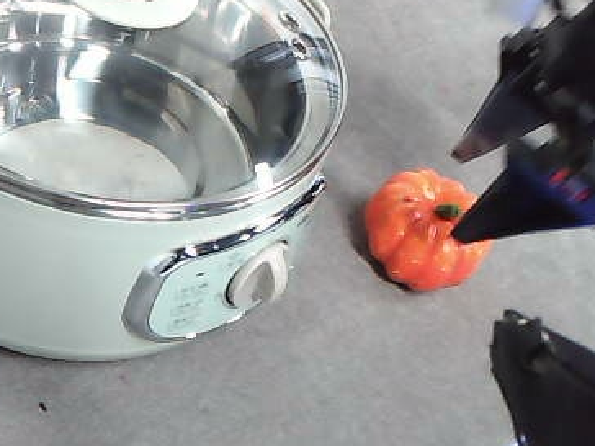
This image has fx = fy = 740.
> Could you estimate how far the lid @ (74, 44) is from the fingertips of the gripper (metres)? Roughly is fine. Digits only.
0.37
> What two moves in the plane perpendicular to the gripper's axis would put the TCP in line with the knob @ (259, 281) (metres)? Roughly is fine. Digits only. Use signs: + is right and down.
0.01, 0.10
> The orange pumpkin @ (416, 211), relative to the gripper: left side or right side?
right
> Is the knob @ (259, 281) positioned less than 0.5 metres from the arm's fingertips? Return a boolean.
true
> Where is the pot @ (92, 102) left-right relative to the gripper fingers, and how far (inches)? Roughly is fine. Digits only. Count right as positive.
-4
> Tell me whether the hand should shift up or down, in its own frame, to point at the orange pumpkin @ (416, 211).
down
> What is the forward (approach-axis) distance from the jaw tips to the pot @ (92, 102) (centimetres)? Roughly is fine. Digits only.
37
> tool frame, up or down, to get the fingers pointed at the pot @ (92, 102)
down
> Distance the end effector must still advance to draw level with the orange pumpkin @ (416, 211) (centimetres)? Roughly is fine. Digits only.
33
